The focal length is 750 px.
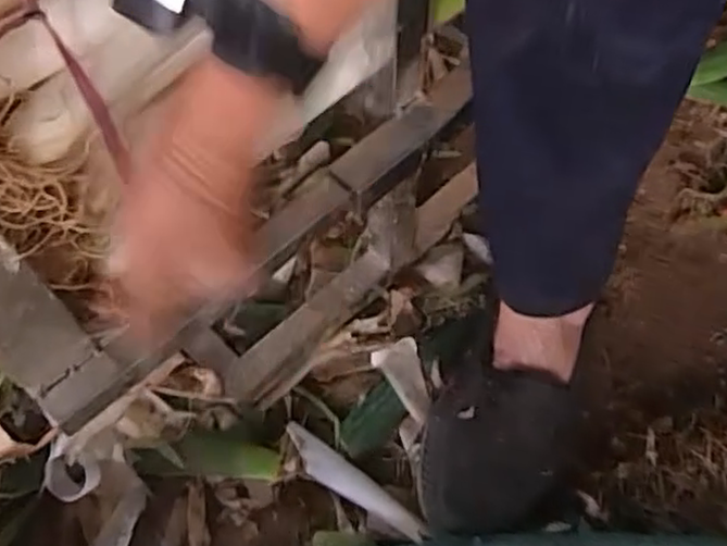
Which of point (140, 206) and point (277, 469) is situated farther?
point (277, 469)

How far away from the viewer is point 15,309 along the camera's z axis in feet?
1.063

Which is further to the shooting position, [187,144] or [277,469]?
[277,469]

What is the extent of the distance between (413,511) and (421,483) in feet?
0.063

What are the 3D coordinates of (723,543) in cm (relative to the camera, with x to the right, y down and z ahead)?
(22.7, 17.1, 48.6)

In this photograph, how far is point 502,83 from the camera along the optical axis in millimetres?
398

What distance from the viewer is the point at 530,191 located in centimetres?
42.3

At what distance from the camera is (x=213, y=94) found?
287 mm

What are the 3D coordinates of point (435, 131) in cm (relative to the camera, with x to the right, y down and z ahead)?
(4.1, -8.1, 43.1)

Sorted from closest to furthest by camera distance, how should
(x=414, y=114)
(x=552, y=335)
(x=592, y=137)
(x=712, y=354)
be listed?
(x=592, y=137) → (x=414, y=114) → (x=552, y=335) → (x=712, y=354)

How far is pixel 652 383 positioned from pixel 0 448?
0.458 meters

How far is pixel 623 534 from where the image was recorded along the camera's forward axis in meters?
0.492

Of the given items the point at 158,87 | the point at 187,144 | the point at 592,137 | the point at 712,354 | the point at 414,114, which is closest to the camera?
the point at 187,144

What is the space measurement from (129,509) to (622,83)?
1.366ft

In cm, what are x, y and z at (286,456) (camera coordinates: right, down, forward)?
(-5.4, 12.8, 52.7)

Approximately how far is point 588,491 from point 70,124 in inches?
15.85

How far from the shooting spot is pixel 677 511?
0.511 m

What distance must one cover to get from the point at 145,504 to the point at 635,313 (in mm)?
396

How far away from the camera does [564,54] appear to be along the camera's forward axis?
0.358m

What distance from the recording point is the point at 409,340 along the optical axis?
0.556 m

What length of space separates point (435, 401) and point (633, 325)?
17.3 centimetres

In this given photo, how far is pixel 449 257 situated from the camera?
605 mm

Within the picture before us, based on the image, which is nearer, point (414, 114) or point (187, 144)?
point (187, 144)
